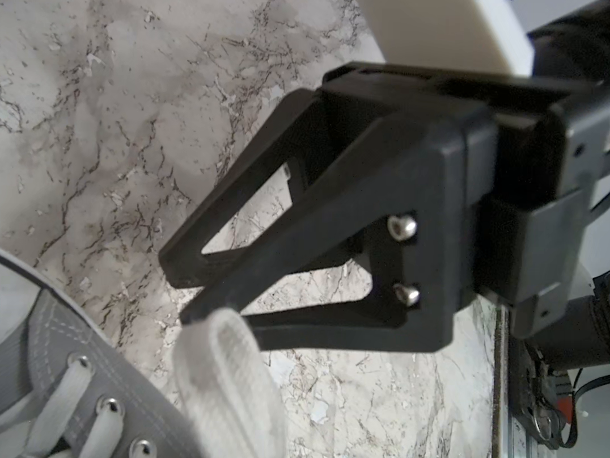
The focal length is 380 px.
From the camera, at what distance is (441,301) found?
0.369ft

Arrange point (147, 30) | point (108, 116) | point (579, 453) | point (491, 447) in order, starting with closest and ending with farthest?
point (108, 116)
point (147, 30)
point (491, 447)
point (579, 453)

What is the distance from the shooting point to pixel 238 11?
1.069 feet

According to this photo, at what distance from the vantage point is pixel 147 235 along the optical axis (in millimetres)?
189

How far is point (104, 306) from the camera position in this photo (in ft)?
0.522

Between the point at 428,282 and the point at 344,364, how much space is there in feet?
0.513

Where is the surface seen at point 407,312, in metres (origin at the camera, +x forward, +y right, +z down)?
(0.115, 0.029, 0.023)

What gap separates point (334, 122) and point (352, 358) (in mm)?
170

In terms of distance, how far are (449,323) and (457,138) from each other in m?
0.048

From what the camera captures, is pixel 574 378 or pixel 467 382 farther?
pixel 574 378

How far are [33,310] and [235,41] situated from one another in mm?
256

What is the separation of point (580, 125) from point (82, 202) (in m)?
0.181

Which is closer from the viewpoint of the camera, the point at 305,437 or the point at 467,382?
the point at 305,437

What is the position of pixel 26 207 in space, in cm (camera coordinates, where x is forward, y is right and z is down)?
(15.3, -12.3, -0.9)

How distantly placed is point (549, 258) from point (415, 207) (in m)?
0.035

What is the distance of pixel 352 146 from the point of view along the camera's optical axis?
0.109 meters

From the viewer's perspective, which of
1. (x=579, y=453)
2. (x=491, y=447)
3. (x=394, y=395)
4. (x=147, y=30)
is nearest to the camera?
(x=147, y=30)

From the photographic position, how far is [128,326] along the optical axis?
0.535 feet

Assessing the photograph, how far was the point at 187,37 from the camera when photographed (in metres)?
0.270

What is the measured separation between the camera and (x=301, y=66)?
358 millimetres

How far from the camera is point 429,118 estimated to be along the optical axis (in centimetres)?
10.3

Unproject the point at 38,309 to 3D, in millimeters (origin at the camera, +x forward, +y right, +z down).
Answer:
(106, -84, 23)

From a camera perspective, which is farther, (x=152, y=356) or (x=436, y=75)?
(x=152, y=356)
